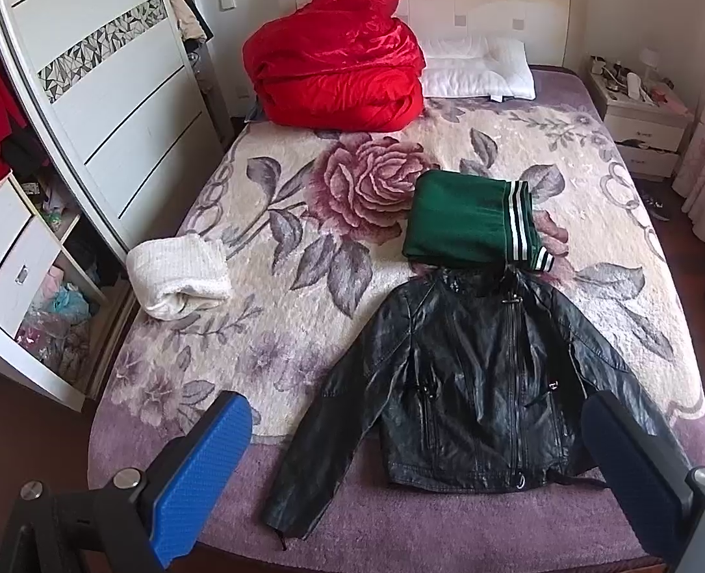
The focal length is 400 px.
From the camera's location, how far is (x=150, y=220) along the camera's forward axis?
1.672m

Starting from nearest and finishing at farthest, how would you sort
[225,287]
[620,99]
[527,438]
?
1. [527,438]
2. [225,287]
3. [620,99]

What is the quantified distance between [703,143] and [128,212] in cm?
258.8

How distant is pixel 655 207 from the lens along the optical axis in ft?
5.157

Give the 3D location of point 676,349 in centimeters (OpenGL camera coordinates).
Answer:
(70.0, -14.9, -64.9)

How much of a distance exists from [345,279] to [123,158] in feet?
4.046

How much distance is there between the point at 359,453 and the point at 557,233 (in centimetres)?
69.6

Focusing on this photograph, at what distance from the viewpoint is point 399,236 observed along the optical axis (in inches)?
39.18

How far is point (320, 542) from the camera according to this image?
1.985ft

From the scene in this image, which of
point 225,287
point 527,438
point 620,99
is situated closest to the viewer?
point 527,438

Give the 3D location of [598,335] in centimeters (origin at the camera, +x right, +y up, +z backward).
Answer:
(49.4, -10.5, -69.4)

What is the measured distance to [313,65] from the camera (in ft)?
3.865

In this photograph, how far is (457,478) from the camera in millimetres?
623

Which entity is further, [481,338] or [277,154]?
[277,154]

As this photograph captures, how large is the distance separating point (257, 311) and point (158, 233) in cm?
111.3

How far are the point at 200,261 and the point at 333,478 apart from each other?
62.0 centimetres

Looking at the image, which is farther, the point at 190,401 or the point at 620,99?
the point at 620,99

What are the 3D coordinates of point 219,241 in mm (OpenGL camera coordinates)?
(-384, 126, -1097)

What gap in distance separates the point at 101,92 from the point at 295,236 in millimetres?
1140

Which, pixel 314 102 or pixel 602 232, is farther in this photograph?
pixel 314 102

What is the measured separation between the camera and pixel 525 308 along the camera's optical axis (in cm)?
78.2

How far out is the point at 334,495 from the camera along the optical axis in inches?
25.61

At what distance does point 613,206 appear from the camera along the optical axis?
0.913m
